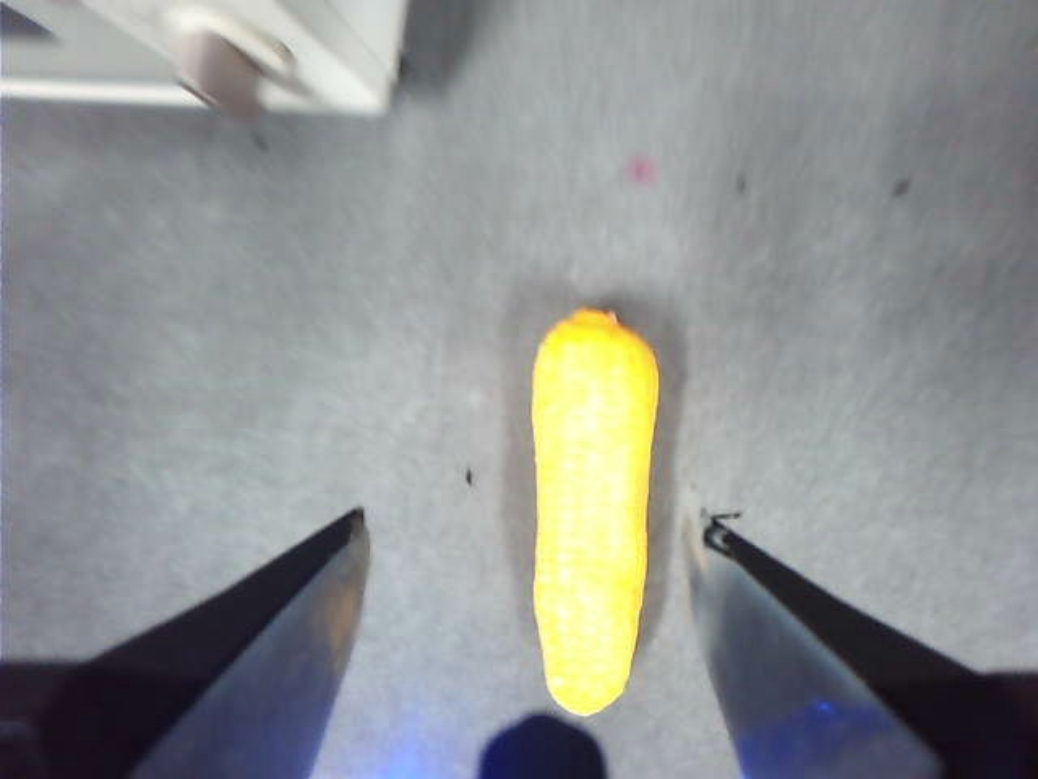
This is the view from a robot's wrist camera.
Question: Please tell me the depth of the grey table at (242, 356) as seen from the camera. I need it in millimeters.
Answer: 306 millimeters.

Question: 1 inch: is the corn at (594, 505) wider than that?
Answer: Yes.

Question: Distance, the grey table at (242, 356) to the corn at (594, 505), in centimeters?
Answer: 16.4 centimeters.

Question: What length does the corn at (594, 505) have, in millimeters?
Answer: 137 millimeters.

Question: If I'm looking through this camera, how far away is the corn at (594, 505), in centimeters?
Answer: 24.0 centimeters.

